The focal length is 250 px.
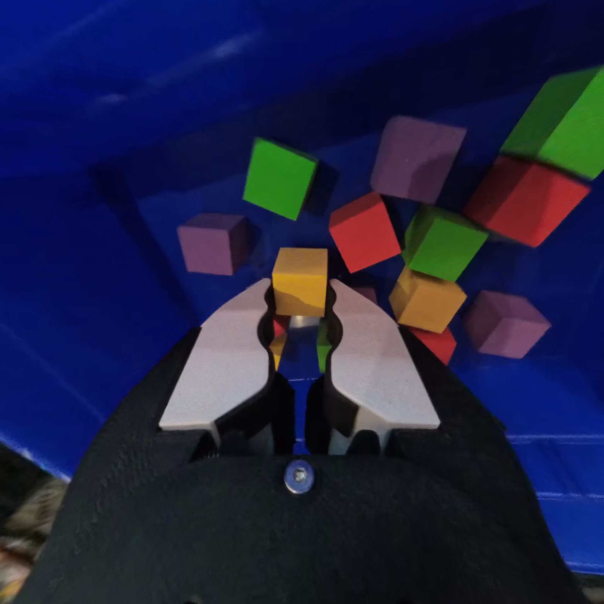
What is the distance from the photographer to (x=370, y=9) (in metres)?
0.066

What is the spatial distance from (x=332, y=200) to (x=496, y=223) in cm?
7.2

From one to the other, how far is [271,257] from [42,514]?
5.278m

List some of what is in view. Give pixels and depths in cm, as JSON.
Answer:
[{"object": "green cube", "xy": [280, 178], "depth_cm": 10.5}, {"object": "yellow cube", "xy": [299, 282], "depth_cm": 11.6}, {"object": "purple cube", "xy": [210, 243], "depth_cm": 12.6}, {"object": "blue bin", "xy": [131, 131], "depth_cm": 10.4}, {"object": "red cube", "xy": [364, 232], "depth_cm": 11.3}]

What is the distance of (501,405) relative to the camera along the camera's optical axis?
161 millimetres

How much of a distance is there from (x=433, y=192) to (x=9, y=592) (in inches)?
132.52

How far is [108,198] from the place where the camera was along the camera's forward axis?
0.147m

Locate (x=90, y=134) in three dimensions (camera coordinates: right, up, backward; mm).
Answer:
(-80, 64, -96)

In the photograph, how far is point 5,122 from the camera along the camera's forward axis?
0.072 m

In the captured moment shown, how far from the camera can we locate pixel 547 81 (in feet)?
0.315

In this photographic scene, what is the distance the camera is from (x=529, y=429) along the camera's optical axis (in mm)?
147

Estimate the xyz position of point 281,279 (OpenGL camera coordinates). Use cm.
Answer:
(-1.0, 1.0, -11.6)

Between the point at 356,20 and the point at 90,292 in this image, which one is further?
the point at 90,292

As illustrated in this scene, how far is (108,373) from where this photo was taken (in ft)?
0.469

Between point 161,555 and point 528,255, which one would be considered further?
point 528,255

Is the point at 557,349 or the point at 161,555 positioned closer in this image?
the point at 161,555

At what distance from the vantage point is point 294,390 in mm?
209

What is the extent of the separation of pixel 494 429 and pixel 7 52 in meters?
0.131
